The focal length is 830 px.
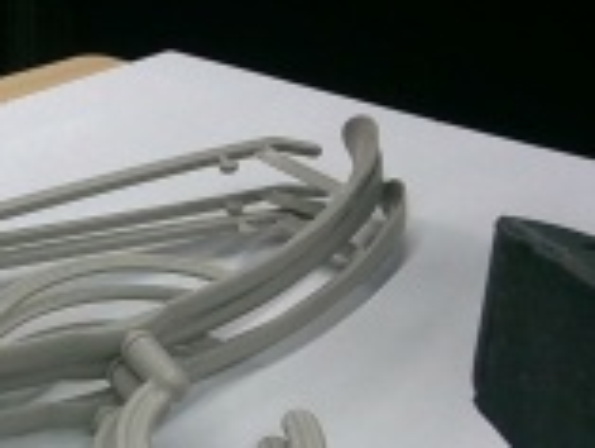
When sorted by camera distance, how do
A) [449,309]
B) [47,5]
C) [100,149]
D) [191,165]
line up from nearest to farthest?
[449,309]
[191,165]
[100,149]
[47,5]

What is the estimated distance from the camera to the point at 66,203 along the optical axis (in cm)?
44.7

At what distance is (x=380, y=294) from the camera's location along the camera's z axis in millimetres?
410

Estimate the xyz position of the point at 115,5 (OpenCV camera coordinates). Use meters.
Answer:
(-0.317, -0.383, 1.404)

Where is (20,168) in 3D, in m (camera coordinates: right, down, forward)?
(-0.168, -0.034, 0.482)

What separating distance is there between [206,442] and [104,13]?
125.6cm

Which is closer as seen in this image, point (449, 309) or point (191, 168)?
point (449, 309)

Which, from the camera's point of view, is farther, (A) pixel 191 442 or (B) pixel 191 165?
(B) pixel 191 165

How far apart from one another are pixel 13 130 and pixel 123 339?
11.56 inches

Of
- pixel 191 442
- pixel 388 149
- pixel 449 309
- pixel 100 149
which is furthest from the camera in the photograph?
pixel 388 149

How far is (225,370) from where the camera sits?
0.34 meters

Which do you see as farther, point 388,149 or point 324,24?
point 324,24

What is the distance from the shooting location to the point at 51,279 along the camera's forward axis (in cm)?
33.7

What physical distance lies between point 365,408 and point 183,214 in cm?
14.0

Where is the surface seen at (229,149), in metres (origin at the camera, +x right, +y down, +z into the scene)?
(-0.040, -0.042, 0.469)

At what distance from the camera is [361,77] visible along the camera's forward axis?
3.761 feet

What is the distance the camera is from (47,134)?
53.3 centimetres

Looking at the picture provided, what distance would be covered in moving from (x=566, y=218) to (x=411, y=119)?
0.16 m

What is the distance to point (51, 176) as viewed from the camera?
0.48m

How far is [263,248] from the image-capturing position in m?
0.43

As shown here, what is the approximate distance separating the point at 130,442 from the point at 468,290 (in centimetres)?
21.4

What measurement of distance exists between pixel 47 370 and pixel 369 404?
12.9 cm

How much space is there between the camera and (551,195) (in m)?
0.53
